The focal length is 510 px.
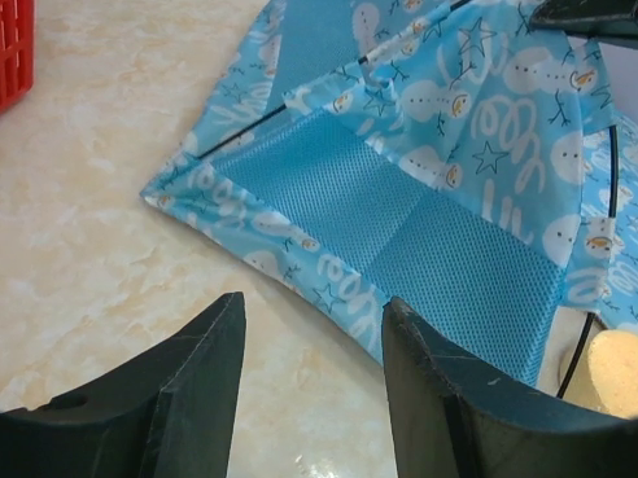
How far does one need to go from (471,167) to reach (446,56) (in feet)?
0.294

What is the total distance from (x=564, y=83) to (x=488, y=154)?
0.230 ft

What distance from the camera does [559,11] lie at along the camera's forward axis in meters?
0.339

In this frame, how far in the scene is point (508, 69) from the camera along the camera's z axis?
1.228 feet

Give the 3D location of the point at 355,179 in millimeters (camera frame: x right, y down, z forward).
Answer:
(31, -51, 434)

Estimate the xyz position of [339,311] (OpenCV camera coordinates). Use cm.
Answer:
(1.5, 5.7, 39.8)

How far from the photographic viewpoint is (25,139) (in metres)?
0.439

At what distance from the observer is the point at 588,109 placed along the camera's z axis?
349 mm

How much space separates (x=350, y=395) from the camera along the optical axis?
1.277ft

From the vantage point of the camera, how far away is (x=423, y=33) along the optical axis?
39.9 centimetres

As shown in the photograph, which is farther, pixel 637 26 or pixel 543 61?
pixel 543 61

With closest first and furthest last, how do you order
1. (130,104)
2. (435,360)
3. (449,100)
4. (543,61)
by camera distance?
(435,360) < (543,61) < (449,100) < (130,104)

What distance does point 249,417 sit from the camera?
1.170 feet

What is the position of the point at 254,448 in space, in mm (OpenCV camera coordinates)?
(-44, 145, 346)

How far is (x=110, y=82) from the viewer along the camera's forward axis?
1.678ft

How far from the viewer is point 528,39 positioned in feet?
1.192

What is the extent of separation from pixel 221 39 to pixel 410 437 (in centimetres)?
59.2

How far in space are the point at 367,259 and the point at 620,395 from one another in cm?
23.6

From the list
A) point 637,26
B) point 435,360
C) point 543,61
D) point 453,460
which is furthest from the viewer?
point 543,61

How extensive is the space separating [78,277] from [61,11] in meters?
0.348

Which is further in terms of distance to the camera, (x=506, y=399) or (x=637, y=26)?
(x=637, y=26)

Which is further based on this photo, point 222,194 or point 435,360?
point 222,194

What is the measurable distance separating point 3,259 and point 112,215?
0.087m
